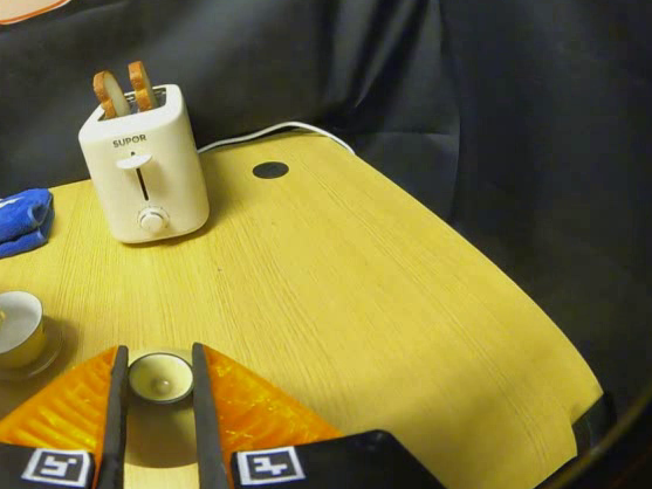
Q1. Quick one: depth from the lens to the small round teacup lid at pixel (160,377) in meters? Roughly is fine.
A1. 0.13 metres

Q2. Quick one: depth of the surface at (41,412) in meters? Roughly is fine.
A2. 0.08 metres

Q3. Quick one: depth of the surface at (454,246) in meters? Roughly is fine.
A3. 0.40 metres

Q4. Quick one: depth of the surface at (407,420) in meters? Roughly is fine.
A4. 0.24 metres

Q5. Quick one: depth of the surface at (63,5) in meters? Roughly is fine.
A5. 0.36 metres

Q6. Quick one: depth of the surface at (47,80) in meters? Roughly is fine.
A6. 0.43 metres

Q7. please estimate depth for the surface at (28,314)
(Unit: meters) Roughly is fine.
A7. 0.24 metres

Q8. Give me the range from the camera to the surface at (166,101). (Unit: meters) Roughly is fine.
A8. 0.39 metres

